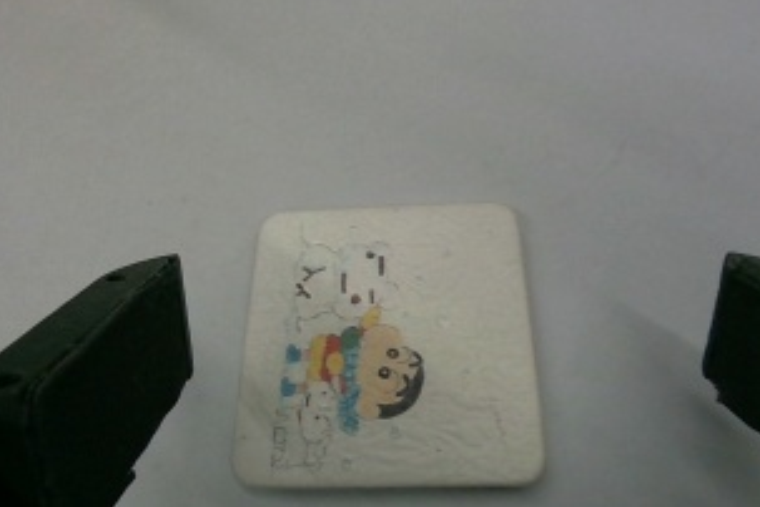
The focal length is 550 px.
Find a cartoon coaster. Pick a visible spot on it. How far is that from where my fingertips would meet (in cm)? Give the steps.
Where the fingertips would meet: pixel (438, 277), depth ≈ 11.2 cm
Cartoon coaster: pixel (390, 402), depth ≈ 10.6 cm
Forward = object depth - fingertip depth = 10.6 - 11.2 = -0.6 cm
Right of the fingertips ≈ -1.0 cm
Down from the fingertips ≈ 2.4 cm
Distance = sqrt(forward^2 + right^2 + down^2) = sqrt((-0.6)^2 + (-1.0)^2 + 2.4^2) = 2.7 cm
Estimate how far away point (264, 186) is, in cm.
13.6
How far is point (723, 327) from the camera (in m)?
0.083
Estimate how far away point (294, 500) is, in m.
0.103
